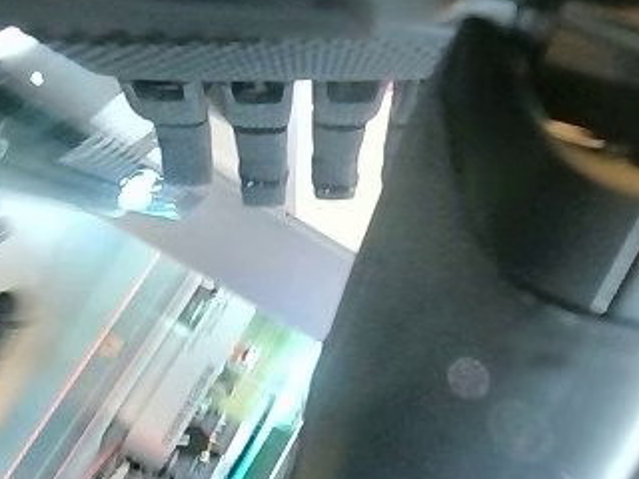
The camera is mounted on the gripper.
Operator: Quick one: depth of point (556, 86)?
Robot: 2.3 in.
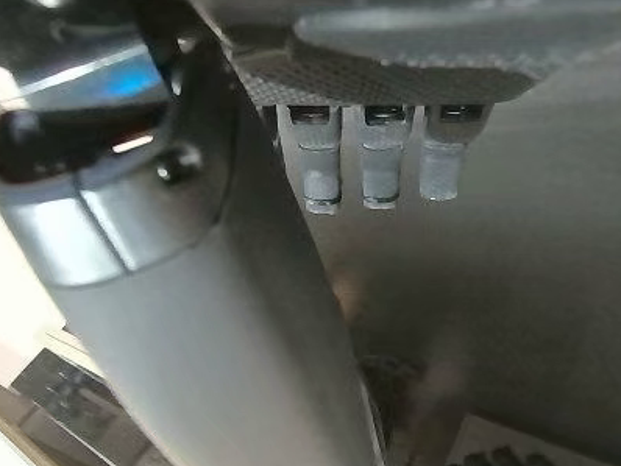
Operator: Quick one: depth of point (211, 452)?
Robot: 3.0 in.
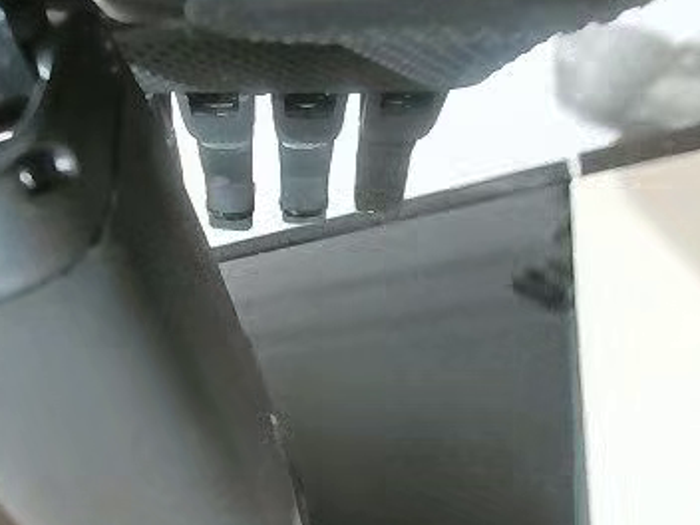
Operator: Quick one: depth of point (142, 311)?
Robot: 2.5 in.
